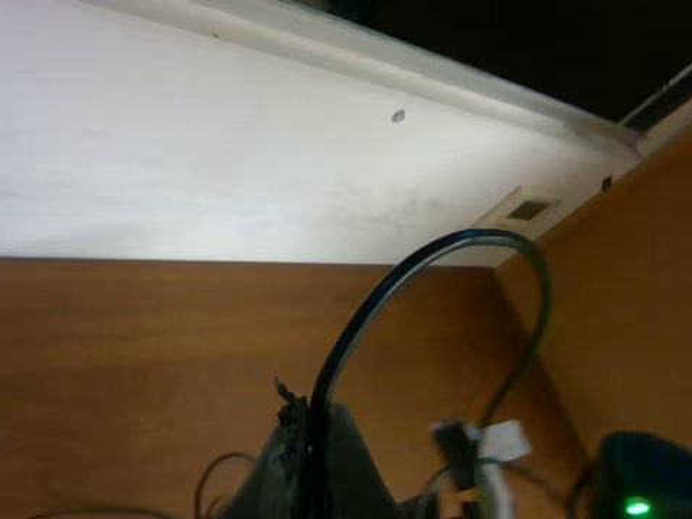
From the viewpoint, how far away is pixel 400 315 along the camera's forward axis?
0.879 meters

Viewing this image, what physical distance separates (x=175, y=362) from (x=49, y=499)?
19.7 cm

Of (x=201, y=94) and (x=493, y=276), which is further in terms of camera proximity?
(x=493, y=276)

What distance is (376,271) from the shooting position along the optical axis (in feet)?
2.994

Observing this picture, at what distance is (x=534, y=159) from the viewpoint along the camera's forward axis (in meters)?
0.759

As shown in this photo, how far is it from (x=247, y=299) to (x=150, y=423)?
232mm

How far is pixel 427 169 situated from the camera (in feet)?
2.255

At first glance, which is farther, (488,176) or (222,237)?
(488,176)

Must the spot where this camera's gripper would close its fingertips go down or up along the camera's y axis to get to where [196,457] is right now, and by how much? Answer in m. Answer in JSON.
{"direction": "down", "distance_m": 0.204}

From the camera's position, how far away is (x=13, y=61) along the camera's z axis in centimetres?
36.4

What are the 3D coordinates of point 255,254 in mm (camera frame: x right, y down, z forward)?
(-145, -8, 745)

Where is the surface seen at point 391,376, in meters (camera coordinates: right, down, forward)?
(0.075, 0.196, 0.785)

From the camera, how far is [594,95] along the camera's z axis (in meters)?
0.761

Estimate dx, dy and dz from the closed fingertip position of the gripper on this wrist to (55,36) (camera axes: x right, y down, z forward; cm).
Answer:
(-22.5, -21.0, 26.2)

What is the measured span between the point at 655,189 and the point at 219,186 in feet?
2.556

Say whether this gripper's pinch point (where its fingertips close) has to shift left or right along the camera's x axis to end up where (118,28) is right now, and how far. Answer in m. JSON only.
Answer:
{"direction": "left", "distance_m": 0.178}

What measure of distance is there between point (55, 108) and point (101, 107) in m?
0.039

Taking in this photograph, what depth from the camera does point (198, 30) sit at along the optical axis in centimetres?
39.4

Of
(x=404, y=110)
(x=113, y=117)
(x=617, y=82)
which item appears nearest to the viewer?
(x=113, y=117)

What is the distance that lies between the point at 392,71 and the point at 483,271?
27.40 inches

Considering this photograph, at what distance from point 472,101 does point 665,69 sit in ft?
1.371

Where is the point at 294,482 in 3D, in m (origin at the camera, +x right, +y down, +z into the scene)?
(-0.007, 0.031, 0.064)

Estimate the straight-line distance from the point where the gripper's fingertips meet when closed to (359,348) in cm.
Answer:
69.6

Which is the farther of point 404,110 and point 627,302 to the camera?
point 627,302

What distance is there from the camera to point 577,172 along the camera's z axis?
84.2 cm

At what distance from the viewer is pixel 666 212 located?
85.6 cm

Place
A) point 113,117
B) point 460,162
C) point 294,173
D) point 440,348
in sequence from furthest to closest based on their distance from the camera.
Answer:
point 440,348 > point 460,162 > point 294,173 > point 113,117
